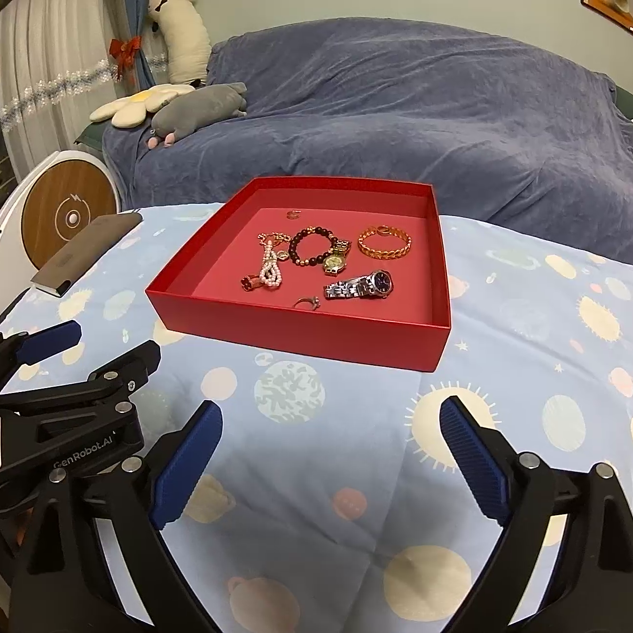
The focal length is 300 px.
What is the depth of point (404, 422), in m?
0.19
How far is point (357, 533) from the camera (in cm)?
13.7
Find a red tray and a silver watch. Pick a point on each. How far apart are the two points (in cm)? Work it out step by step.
Red tray: pixel (267, 313), depth ≈ 20.3 cm
Silver watch: pixel (378, 284), depth ≈ 26.2 cm
Gap across the image ≈ 8.9 cm
Depth gap = 26.2 − 20.3 = 5.9 cm
Distance = √(gap across the image² + depth gap²) = √(8.9² + 5.9²) = 10.7 cm
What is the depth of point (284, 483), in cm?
16.2
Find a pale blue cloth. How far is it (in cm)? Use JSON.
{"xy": [332, 517], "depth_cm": 14.5}
